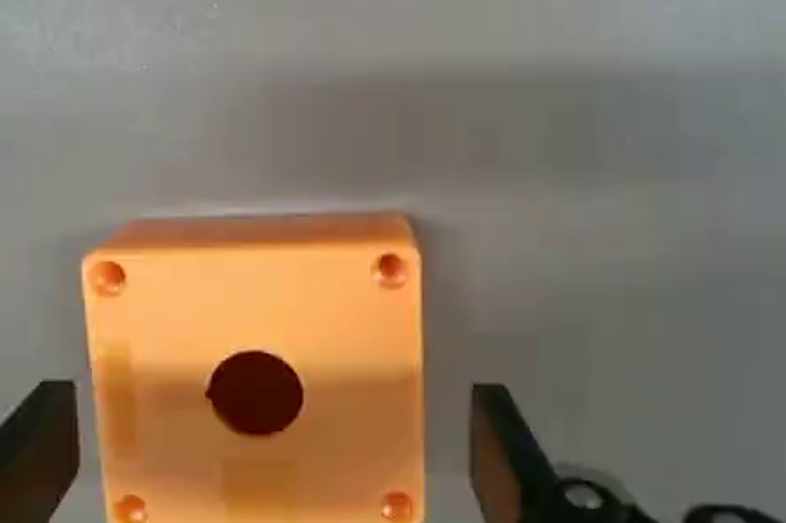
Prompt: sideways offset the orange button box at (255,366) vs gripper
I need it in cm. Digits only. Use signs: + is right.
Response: -0.6

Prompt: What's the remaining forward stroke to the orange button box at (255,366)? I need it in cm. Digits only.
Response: 0.6

